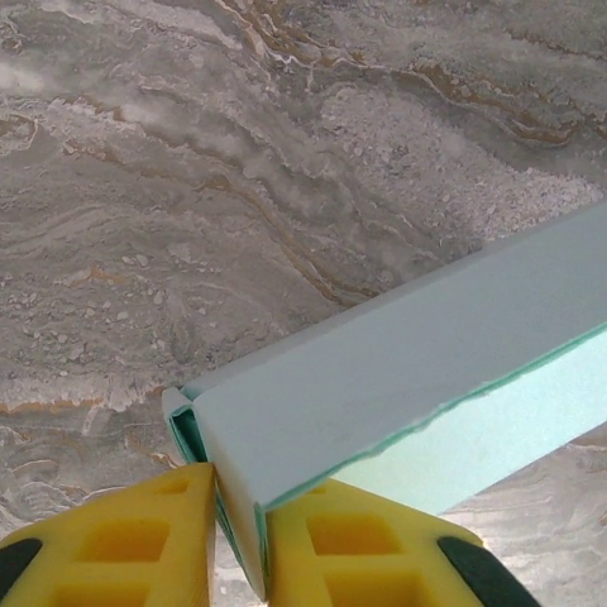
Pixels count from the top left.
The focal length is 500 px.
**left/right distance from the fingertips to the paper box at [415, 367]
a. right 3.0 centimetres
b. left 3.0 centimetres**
a

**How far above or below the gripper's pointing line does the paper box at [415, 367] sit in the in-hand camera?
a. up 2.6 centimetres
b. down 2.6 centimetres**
a

